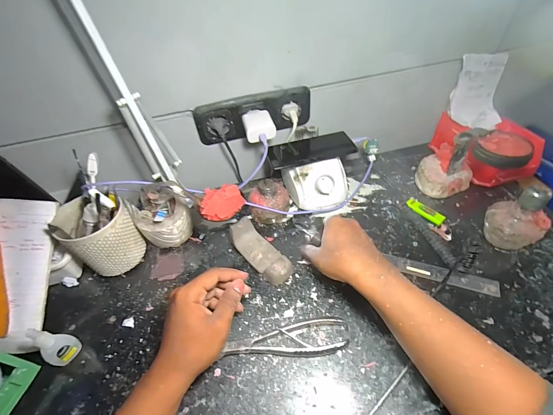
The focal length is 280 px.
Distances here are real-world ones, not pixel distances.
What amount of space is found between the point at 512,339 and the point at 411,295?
182mm

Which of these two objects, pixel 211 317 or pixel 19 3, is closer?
pixel 211 317

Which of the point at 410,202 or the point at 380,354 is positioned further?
the point at 410,202

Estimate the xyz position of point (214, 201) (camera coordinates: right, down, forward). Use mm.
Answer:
(-91, -9, 418)

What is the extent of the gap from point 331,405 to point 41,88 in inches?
37.85

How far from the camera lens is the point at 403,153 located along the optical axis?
0.649 m

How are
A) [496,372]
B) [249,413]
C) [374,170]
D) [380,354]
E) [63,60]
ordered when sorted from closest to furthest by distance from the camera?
1. [496,372]
2. [249,413]
3. [380,354]
4. [374,170]
5. [63,60]

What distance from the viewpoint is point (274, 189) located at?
504mm

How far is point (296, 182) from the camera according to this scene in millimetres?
522

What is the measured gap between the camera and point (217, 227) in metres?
0.533

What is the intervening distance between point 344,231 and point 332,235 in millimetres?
17

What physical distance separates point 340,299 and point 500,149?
12.76 inches

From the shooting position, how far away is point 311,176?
0.510 m

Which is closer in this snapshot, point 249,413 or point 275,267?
point 249,413

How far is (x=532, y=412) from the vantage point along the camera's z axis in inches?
9.35

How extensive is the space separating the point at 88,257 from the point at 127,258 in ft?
0.180

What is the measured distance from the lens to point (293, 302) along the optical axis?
41.9cm

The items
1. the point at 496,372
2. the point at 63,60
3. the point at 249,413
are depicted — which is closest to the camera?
the point at 496,372

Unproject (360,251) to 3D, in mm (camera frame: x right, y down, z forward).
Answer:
(106, 55, 357)

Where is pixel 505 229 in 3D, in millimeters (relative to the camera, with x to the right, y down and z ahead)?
(347, 33, 428)

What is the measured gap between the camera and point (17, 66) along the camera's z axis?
69.5 centimetres

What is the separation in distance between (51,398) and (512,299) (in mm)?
630

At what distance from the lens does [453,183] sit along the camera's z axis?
0.520 metres
